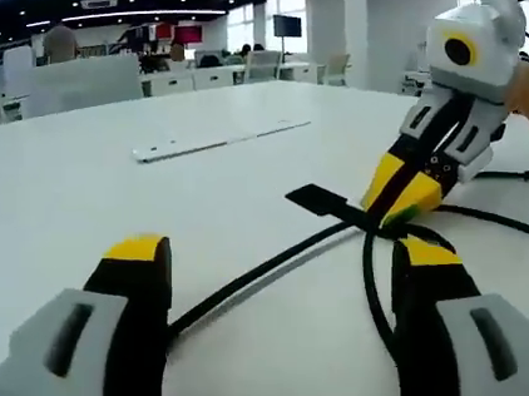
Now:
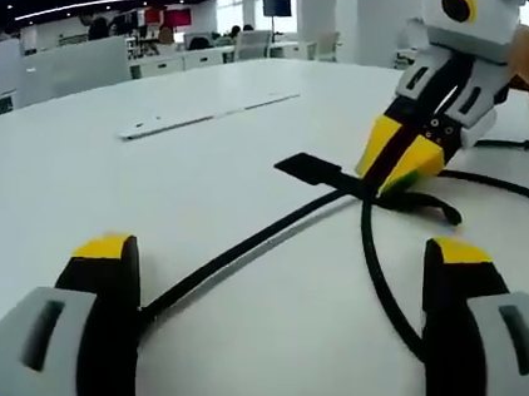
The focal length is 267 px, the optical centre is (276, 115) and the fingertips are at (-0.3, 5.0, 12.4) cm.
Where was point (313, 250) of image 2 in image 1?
[319, 276]
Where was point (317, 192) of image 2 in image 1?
[324, 223]
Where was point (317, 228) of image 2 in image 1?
[324, 257]
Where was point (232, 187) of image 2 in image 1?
[245, 215]
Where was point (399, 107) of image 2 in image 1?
[402, 145]
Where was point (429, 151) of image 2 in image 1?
[428, 186]
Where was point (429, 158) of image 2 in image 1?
[427, 194]
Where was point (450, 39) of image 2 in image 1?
[452, 80]
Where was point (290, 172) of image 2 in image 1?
[299, 202]
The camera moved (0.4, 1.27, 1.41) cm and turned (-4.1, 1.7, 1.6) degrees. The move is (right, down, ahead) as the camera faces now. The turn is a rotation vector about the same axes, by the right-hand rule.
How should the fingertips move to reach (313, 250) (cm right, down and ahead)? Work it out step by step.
Same point in image 1: (319, 276)
Lens distortion: too large to triangulate
Depth ≈ 12.2 cm
Right of the camera ≈ 1.9 cm
Down from the camera ≈ 6.9 cm
Offset = (right, down, depth) - fingertips = (1.9, 6.9, 12.2) - (-0.3, 5.0, 12.4) = (2.2, 1.9, -0.2) cm
Would closing now pinch that exact spot? no
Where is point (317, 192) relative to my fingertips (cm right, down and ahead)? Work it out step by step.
Same point in image 1: (324, 223)
Lens distortion: small
Without the rotation = (324, 223) rotated by (4.1, -1.7, -1.6) degrees = (317, 200)
Shift in y = 200 - 192 = 8 px, too small to triangulate
Depth ≈ 17.4 cm
Right of the camera ≈ 2.8 cm
Down from the camera ≈ 5.2 cm
Offset = (right, down, depth) - fingertips = (2.8, 5.2, 17.4) - (-0.3, 5.0, 12.4) = (3.1, 0.2, 5.0) cm
Would closing now pinch that exact spot? no
